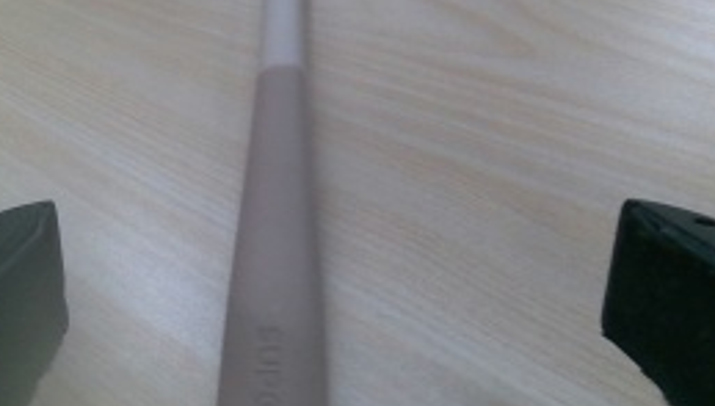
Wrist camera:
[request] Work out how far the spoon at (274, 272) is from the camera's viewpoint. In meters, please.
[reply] 0.140 m
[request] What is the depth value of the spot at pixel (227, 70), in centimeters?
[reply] 19.1 cm
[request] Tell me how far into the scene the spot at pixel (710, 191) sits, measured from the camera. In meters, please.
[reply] 0.166 m
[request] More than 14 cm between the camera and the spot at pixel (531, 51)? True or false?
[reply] true
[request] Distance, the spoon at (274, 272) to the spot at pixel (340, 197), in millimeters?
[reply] 34 mm
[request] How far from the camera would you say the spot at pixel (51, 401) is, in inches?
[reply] 5.2 in
